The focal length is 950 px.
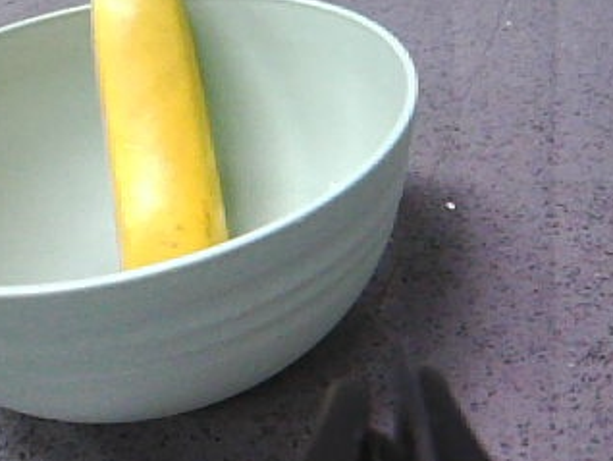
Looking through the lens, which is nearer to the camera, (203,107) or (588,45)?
(203,107)

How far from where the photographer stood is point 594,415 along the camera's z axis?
30.8cm

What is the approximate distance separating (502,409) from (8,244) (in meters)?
0.20

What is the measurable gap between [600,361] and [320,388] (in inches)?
3.86

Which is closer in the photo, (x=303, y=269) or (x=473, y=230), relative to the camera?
(x=303, y=269)

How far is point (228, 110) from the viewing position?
1.338 feet

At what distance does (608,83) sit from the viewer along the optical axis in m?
0.49

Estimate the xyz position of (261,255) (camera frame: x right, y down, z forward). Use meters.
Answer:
(-0.012, 0.006, 0.249)

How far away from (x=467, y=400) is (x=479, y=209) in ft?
0.38

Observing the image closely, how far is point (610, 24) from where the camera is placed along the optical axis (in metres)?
0.55

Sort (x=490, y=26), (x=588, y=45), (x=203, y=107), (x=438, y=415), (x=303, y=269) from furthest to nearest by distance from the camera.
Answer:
(x=490, y=26) > (x=588, y=45) > (x=203, y=107) > (x=303, y=269) > (x=438, y=415)

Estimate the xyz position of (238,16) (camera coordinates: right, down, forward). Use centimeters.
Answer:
(-2.8, -8.9, 39.3)

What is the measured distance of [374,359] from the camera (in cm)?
34.3

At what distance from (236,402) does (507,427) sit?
94 mm

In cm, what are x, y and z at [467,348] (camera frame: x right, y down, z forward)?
(5.8, 4.3, 34.2)

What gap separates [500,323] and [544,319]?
0.054ft

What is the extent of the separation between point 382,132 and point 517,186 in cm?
10.7

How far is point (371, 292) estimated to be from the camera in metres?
0.38

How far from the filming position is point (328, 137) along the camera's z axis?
15.09 inches

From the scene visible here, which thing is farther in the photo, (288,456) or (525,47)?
(525,47)

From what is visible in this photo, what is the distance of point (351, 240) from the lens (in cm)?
27.5

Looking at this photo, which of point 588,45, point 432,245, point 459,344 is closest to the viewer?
point 459,344

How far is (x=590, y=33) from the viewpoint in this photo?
1.786 feet
